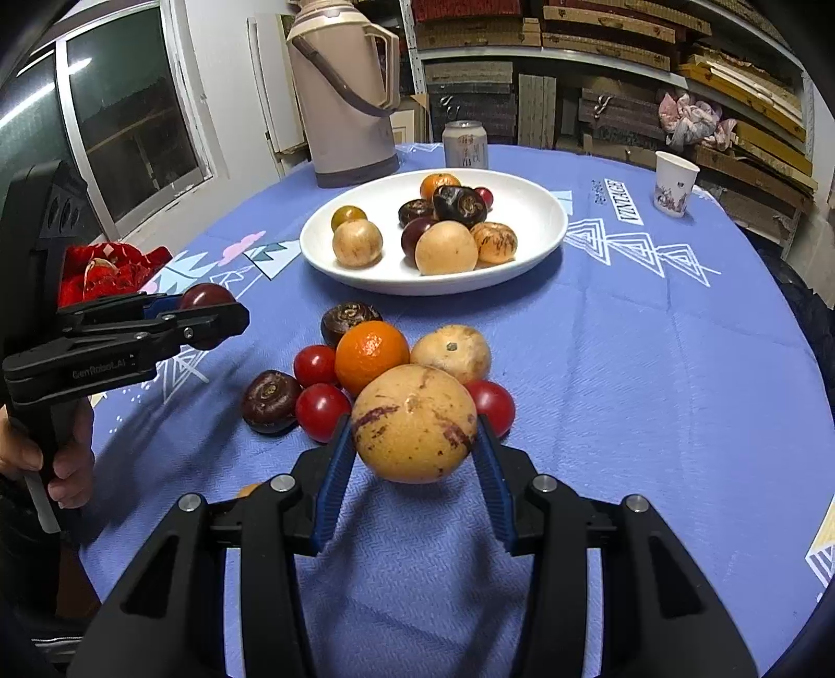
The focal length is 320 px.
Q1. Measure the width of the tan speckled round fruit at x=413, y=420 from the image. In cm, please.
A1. 4.3 centimetres.

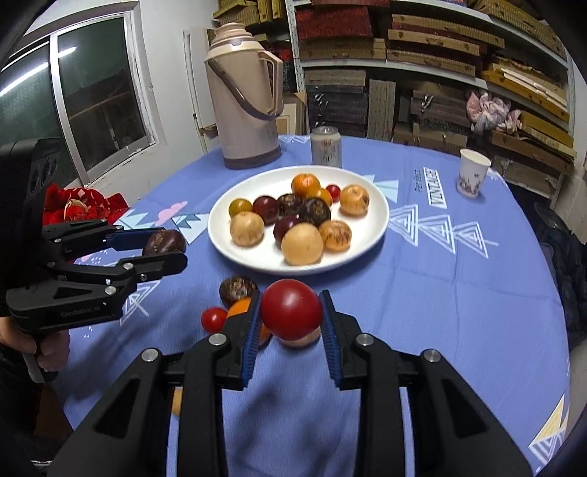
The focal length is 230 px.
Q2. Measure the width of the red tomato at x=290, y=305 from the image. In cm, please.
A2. 2.8 centimetres.

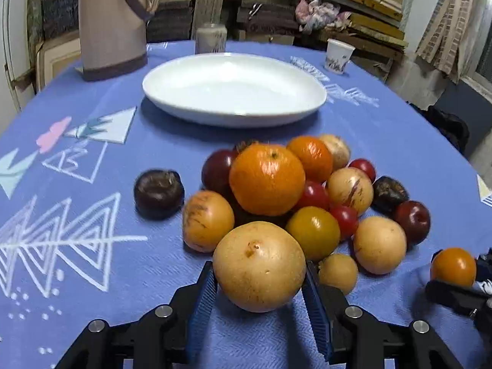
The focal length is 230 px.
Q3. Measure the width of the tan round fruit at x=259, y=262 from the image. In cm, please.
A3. 4.3 centimetres.

